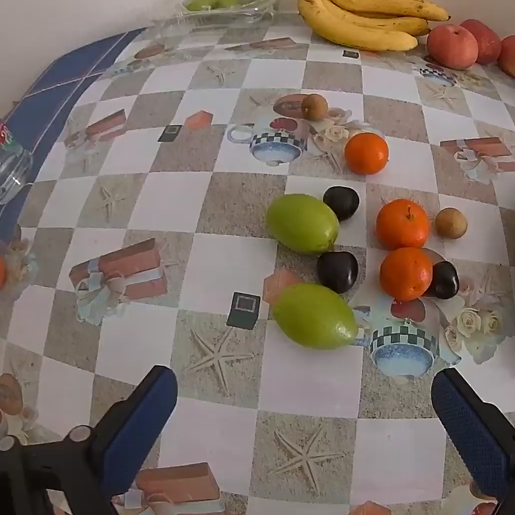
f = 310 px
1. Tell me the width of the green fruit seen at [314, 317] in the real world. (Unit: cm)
approximately 4 centimeters
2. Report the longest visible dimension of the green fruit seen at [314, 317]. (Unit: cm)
approximately 5 centimeters
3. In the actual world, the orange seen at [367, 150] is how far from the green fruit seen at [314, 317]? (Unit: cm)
approximately 14 centimeters
